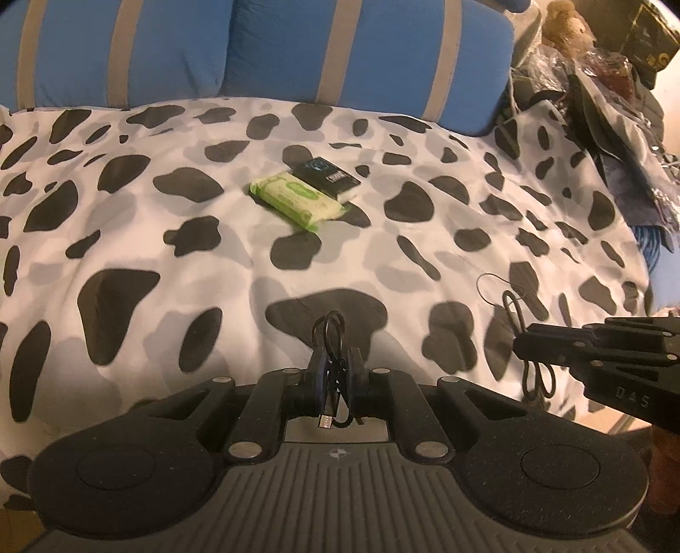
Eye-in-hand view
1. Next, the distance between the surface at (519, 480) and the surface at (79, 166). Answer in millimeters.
It comes to 515 mm.
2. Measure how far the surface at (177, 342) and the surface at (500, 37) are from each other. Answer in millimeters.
approx 797 mm
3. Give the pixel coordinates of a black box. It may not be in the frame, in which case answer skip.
(327, 177)
